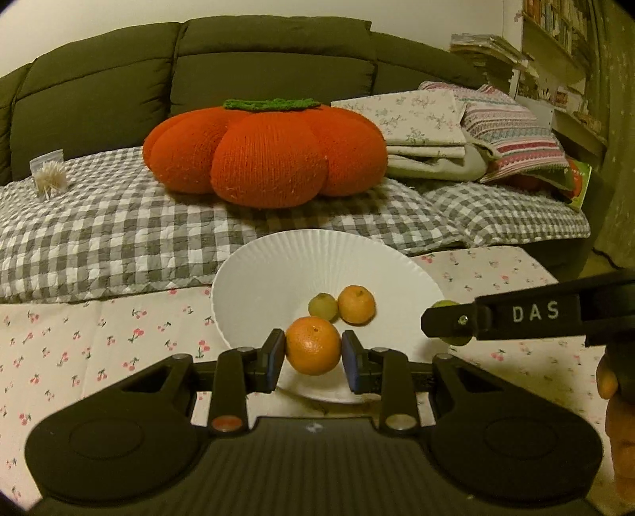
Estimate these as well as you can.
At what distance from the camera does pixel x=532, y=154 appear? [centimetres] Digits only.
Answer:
48.6
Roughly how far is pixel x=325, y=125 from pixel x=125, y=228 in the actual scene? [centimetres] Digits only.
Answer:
26.1
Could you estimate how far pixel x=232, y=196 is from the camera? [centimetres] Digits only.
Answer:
29.0
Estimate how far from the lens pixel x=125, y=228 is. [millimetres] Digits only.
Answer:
280
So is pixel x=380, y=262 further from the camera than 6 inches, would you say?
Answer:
Yes.
